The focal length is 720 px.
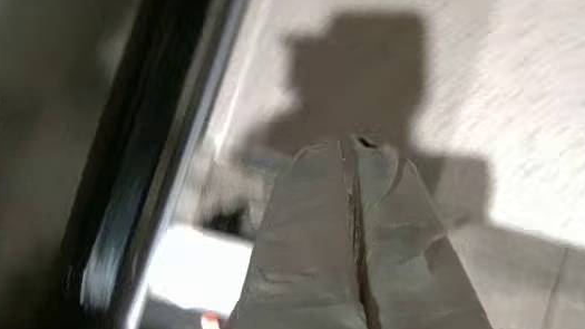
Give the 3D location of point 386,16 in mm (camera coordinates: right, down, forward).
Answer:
(47, -75, 372)

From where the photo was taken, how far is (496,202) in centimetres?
35.8

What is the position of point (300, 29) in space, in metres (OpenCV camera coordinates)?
(0.003, -0.069, 0.374)

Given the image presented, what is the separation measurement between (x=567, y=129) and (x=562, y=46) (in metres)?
0.042

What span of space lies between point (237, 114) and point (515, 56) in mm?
143

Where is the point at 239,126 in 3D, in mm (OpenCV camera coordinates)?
(-28, -19, 371)

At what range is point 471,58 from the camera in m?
0.366

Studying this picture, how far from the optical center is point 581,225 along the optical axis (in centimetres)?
35.3

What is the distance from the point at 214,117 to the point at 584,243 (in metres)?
0.195

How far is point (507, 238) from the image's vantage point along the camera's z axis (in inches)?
14.07

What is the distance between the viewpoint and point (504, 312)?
356mm

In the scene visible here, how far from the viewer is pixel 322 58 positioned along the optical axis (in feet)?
1.222

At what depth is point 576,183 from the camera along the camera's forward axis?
355 millimetres

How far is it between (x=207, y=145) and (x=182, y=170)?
0.73 inches

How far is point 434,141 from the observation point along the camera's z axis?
364 millimetres

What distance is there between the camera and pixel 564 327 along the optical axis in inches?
13.94

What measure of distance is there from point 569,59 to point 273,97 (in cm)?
14.9
